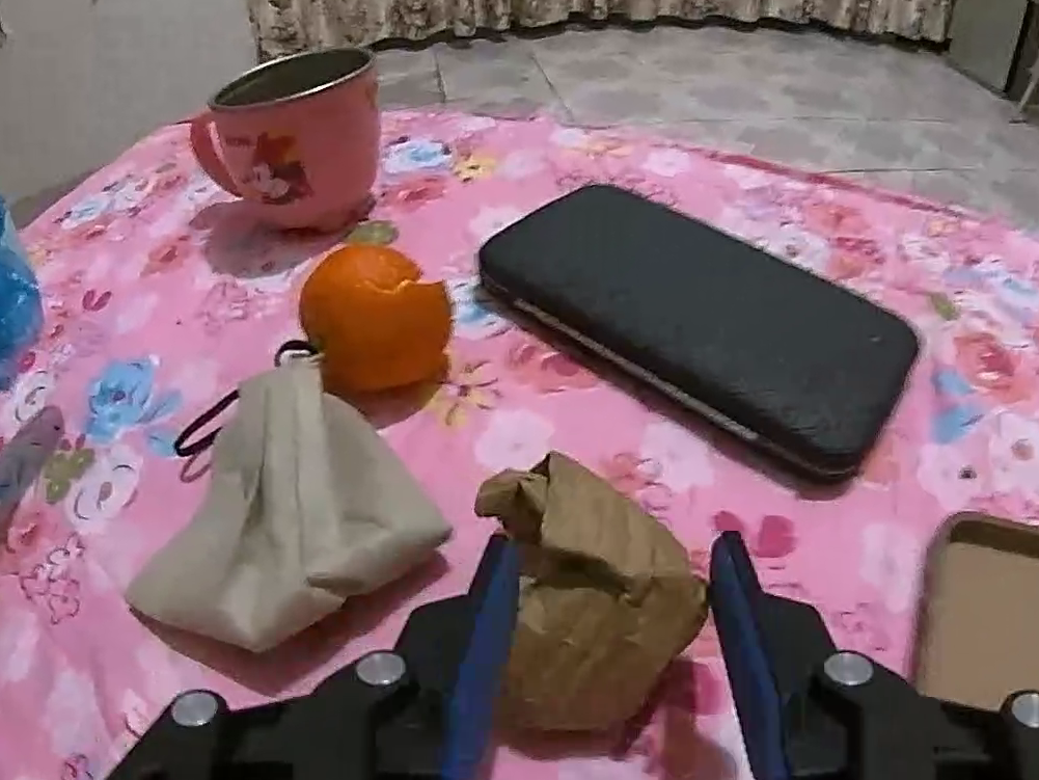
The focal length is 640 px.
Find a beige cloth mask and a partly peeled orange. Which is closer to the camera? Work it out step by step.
Beige cloth mask: pixel (288, 532), depth ≈ 13.2 cm
Partly peeled orange: pixel (376, 319), depth ≈ 17.7 cm
Compare the depths: 13.2 < 17.7
Closer to the camera: beige cloth mask
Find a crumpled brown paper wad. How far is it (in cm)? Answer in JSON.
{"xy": [599, 615], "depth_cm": 11.4}
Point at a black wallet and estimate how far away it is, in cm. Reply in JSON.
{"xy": [692, 345], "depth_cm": 19.8}
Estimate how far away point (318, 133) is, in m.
0.226
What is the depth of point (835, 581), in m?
0.156
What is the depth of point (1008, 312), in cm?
23.5
